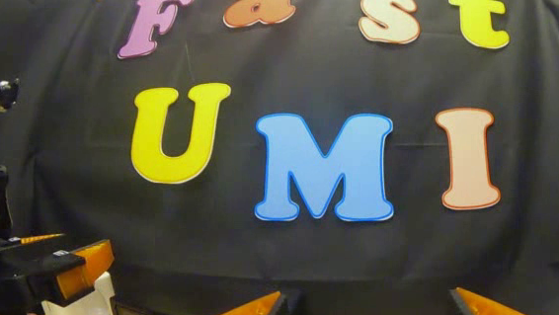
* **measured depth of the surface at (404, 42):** 30.9 inches
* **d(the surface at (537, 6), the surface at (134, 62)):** 55.4 inches
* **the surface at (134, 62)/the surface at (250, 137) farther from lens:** the surface at (134, 62)
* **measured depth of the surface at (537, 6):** 27.7 inches
